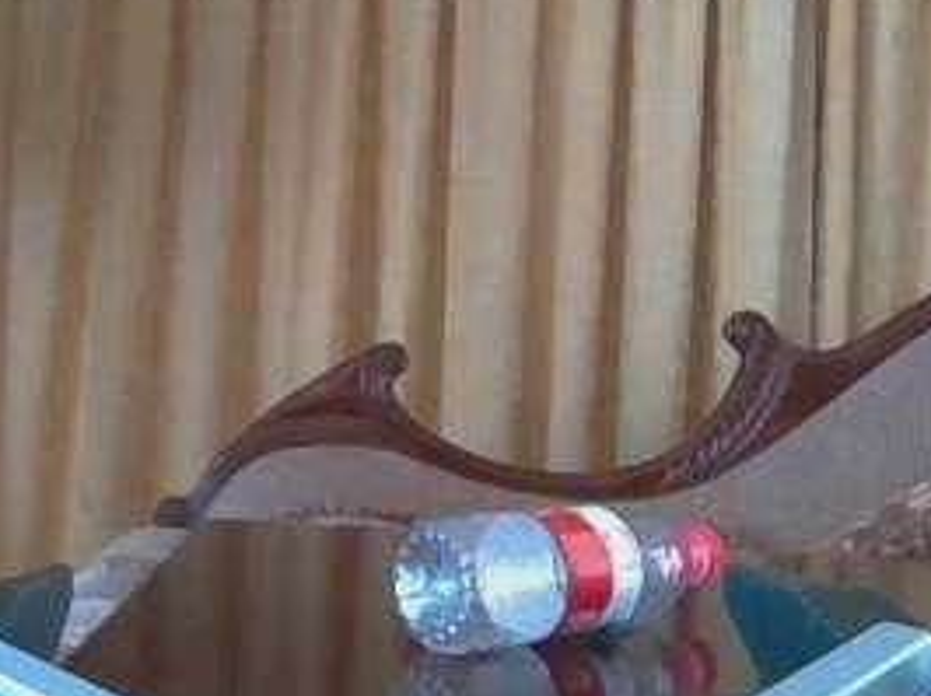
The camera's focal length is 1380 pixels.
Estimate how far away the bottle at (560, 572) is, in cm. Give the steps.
Actual size ~ 6.2 cm
Edge pixels: (553, 510), (568, 639)
Apparent size = sqrt((568 - 553)**2 + (639 - 510)**2) = 130 px
Distance from the camera = focal length * actual size / apparent size = 1380 * 6.2 / 130 = 65.8 cm
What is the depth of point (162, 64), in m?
2.662
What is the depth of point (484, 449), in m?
2.580
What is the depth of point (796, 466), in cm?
203.5
